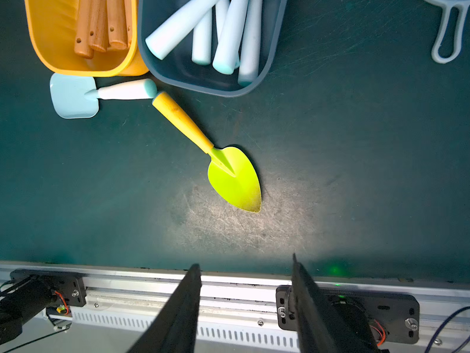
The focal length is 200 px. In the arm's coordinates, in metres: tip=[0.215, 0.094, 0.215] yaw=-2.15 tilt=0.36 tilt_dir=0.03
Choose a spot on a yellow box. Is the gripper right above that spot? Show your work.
Yellow box: pixel (50, 14)
Going straight down, the gripper lands at: (275, 178)
Offset right in the image ≈ -0.314 m
Offset up in the image ≈ 0.210 m
Image right, in the arm's axes = (cos(yaw), sin(yaw)) = (cos(-2.15), sin(-2.15)) = (-0.547, -0.837)
Image up, in the arm's axes = (-sin(yaw), cos(yaw)) = (0.837, -0.547)
Move = offset right × image right + offset up × image up = -0.314 × (-0.547, -0.837) + 0.210 × (0.837, -0.547) = (0.348, 0.148) m
New position = tip + move = (0.215, 0.094) + (0.348, 0.148) = (0.563, 0.242) m
Distance to move = √(0.348² + 0.148²) = 0.378 m
Lined up (within 0.02 m)? 0.378 ≥ 0.02, so no
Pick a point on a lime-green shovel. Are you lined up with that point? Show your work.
Lime-green shovel: pixel (233, 177)
Going straight down, the gripper lands at: (275, 178)
Offset right in the image ≈ -0.065 m
Offset up in the image ≈ -0.002 m
Image right, in the arm's axes = (cos(yaw), sin(yaw)) = (cos(-2.15), sin(-2.15)) = (-0.547, -0.837)
Image up, in the arm's axes = (-sin(yaw), cos(yaw)) = (0.837, -0.547)
Move = offset right × image right + offset up × image up = -0.065 × (-0.547, -0.837) + (-0.002) × (0.837, -0.547) = (0.034, 0.055) m
New position = tip + move = (0.215, 0.094) + (0.034, 0.055) = (0.249, 0.149) m
Distance to move = √(0.034² + 0.055²) = 0.065 m
Lined up (within 0.02 m)? 0.065 ≥ 0.02, so no
